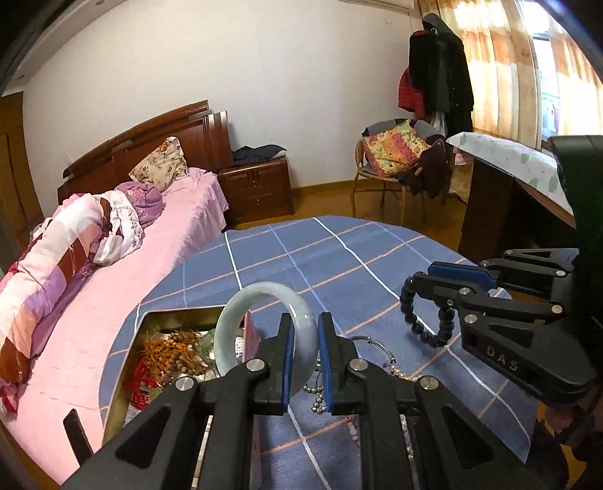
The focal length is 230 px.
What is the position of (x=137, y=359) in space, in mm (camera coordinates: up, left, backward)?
(-117, 197, -204)

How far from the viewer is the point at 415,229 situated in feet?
4.96

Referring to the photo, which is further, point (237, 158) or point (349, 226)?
point (237, 158)

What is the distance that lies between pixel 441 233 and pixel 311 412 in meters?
1.64

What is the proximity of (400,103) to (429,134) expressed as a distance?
0.63 m

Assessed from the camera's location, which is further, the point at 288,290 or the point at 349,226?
the point at 349,226

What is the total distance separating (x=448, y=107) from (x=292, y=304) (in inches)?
75.90

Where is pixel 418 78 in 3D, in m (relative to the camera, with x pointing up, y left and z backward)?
(1.444, -0.906, -1.247)

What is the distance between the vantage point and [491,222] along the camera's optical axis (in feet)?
2.98

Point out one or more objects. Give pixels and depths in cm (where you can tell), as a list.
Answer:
- tin (128, 363): 18.6 cm
- nightstand (260, 185): 167.8 cm
- bracelet (426, 332)
- pale green jade bangle (241, 302)
- thin bangle (373, 347)

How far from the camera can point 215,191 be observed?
1445mm

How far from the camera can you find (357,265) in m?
0.35

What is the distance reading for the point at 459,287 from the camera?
4.80 inches

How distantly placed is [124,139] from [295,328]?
7.428 feet

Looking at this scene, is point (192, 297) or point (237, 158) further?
point (237, 158)

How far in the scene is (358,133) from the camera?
1968 millimetres

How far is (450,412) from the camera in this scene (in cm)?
5.0

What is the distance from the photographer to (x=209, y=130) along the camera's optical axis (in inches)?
58.73
